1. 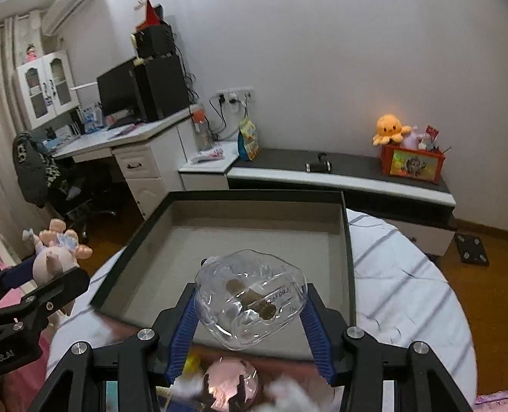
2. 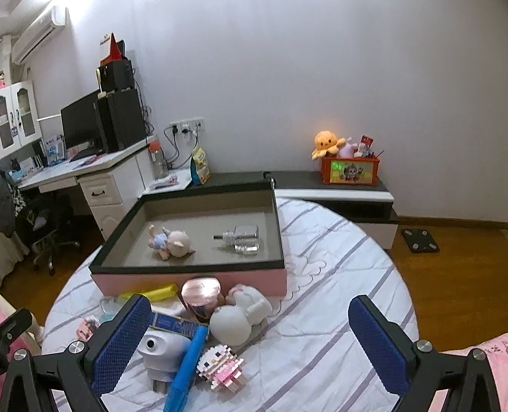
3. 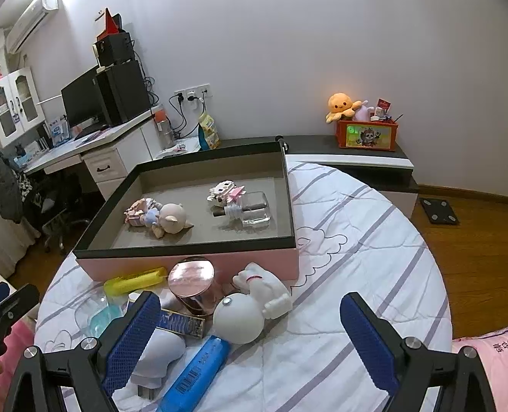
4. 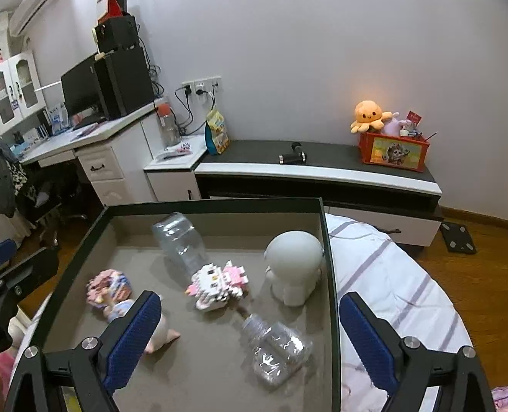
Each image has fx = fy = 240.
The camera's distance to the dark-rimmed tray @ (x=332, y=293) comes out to 159 mm.
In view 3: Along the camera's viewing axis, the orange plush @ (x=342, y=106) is 1073 mm out.
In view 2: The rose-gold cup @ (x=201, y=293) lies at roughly 239 mm from the camera.
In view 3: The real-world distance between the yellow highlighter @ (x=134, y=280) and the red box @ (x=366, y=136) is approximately 1211 mm.
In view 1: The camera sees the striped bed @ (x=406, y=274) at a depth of 245 mm.
